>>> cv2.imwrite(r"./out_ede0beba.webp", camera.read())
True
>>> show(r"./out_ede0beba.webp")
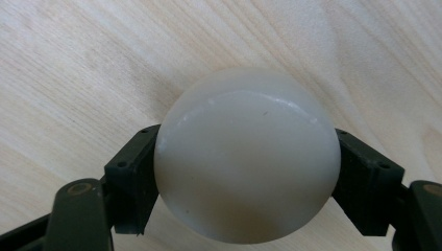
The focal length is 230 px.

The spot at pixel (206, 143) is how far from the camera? 7.2 cm
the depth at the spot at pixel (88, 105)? 11.4 cm
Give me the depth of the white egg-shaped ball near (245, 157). 7.2 cm
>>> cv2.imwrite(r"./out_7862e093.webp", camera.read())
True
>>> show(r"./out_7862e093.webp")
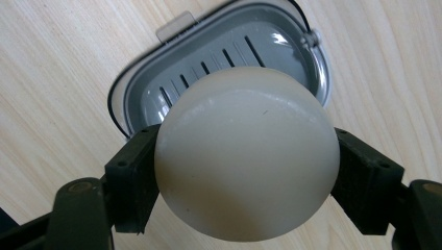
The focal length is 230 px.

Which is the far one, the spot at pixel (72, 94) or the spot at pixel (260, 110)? the spot at pixel (72, 94)
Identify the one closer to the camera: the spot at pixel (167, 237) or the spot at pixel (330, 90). the spot at pixel (330, 90)
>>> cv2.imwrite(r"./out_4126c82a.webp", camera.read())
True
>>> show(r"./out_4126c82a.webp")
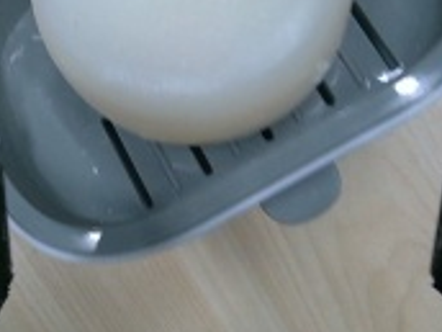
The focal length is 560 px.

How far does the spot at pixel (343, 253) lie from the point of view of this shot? 19.5 cm
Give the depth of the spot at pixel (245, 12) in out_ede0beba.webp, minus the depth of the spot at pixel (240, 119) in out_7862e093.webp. 3.3 cm
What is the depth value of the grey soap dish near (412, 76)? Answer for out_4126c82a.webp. 17.1 cm
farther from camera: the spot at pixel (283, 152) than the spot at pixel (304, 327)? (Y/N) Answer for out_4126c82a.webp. N
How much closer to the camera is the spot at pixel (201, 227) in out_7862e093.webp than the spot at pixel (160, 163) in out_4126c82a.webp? 8.9 cm
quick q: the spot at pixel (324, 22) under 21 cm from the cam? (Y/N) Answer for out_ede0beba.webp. Y
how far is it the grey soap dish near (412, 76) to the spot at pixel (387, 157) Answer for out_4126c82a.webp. 3.0 cm
